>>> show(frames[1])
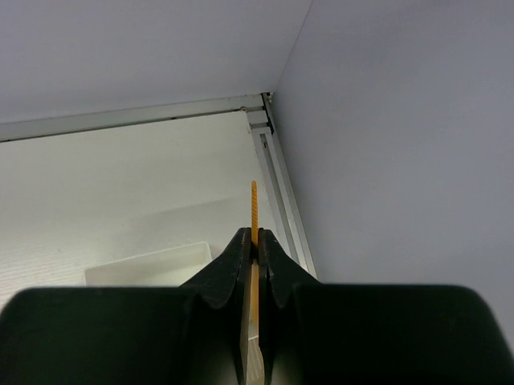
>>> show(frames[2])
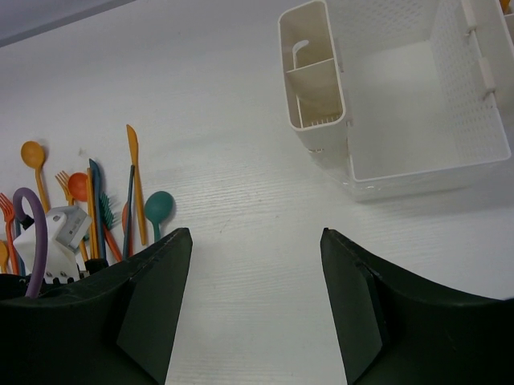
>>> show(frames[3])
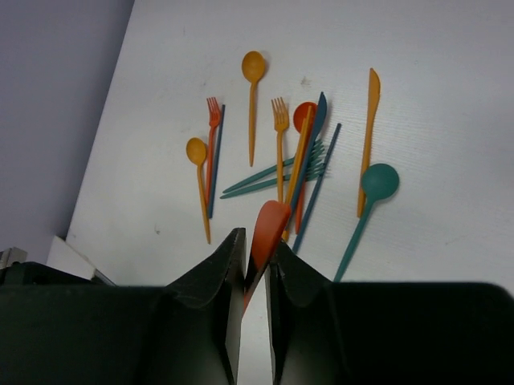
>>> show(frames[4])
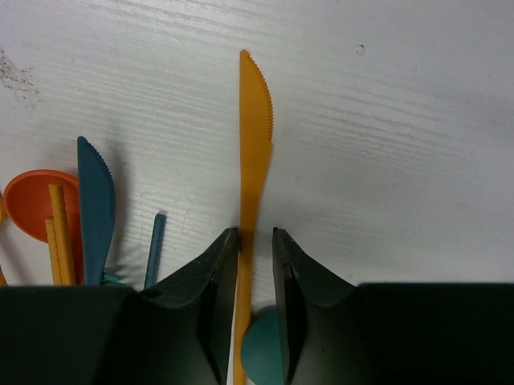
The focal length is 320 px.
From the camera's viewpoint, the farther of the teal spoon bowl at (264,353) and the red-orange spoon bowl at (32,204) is the teal spoon bowl.
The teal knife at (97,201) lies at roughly 5.2 inches from the camera.
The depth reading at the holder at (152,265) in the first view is 13.7 inches.
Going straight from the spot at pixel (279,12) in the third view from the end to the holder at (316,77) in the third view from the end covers 8.8 inches.
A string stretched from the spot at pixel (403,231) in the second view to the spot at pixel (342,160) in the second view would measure 4.4 inches.
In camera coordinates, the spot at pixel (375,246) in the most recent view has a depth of 5.9 inches.
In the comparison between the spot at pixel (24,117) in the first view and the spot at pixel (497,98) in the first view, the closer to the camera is the spot at pixel (497,98) in the first view.
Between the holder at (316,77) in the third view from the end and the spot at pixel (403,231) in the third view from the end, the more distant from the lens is the spot at pixel (403,231) in the third view from the end.
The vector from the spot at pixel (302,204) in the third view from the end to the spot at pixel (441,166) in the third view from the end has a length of 6.2 inches.
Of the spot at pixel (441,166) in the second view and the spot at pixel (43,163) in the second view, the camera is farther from the spot at pixel (43,163) in the second view.
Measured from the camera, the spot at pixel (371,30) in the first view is 10.7 inches away.
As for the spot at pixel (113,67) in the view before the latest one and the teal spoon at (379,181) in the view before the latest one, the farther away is the spot at pixel (113,67) in the view before the latest one.
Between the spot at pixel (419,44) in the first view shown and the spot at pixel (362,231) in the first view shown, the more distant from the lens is the spot at pixel (362,231) in the first view shown.
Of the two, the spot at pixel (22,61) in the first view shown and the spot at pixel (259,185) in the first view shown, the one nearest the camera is the spot at pixel (22,61) in the first view shown.
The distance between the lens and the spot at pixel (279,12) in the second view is 17.4 inches.
